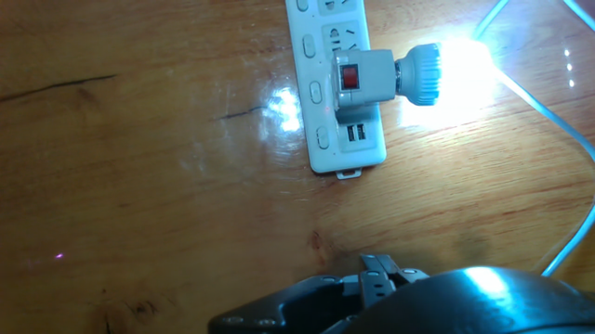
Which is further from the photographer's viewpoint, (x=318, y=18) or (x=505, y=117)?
(x=505, y=117)

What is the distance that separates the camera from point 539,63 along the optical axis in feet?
1.344

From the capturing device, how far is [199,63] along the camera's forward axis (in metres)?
0.414

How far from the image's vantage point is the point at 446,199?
1.347 ft

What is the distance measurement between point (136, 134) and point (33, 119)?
0.102 metres

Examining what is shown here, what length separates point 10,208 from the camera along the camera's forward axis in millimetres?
415

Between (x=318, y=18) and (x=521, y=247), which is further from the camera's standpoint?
(x=521, y=247)

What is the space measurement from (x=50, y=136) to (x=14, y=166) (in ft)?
0.153

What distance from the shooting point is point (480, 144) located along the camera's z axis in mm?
410

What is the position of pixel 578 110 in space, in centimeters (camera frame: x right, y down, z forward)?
(26.7, -5.6, 40.9)

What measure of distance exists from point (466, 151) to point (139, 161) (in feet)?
1.048

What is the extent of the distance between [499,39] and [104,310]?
467 millimetres

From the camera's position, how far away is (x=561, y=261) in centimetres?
40.7

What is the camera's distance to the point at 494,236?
0.410 meters

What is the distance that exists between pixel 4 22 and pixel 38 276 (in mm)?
255

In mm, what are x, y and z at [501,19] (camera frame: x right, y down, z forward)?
(192, -146, 410)

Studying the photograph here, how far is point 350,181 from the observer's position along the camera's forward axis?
1.350 ft

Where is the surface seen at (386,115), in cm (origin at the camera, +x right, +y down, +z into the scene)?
(8.1, -5.2, 41.1)

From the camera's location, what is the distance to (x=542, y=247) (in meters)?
0.409

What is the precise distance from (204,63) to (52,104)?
0.155m
